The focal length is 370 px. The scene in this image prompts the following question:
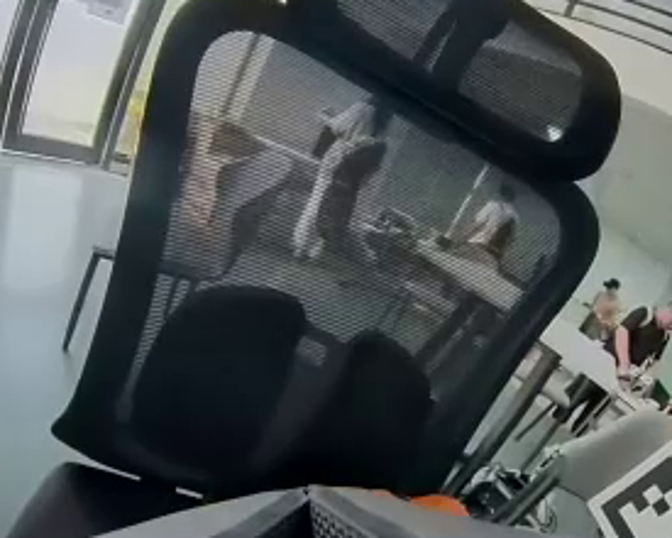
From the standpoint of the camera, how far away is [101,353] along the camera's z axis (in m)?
0.320

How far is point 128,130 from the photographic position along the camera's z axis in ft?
9.093

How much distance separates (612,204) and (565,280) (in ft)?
18.946

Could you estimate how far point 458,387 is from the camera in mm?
416

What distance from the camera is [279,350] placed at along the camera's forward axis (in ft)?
1.205

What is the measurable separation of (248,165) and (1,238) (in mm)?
1812

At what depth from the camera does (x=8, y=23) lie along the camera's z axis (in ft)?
5.683

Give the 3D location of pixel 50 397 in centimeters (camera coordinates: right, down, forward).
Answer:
(-85.5, 37.4, 88.5)

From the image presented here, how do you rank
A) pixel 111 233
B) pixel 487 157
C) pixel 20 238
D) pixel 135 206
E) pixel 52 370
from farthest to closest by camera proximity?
pixel 111 233 → pixel 20 238 → pixel 52 370 → pixel 487 157 → pixel 135 206

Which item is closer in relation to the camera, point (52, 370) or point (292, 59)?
point (292, 59)

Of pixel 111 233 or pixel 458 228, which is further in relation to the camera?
pixel 111 233

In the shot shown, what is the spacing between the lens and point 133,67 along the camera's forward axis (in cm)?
252.4

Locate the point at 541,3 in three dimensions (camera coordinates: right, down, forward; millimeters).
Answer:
(1881, -2434, 2801)

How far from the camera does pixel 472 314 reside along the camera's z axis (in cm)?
41.0

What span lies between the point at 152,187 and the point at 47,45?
2.948 m

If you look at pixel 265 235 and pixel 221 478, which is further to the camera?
pixel 221 478

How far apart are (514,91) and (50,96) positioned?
315.4 centimetres

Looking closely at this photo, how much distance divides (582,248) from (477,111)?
21.3 cm

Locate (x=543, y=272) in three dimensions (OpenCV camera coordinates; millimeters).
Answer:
(251, 2, 419)

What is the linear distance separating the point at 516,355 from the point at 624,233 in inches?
250.22

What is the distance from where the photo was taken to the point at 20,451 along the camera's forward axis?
2.300 feet

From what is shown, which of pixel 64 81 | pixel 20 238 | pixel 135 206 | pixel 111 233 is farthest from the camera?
pixel 64 81

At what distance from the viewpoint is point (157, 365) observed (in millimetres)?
339
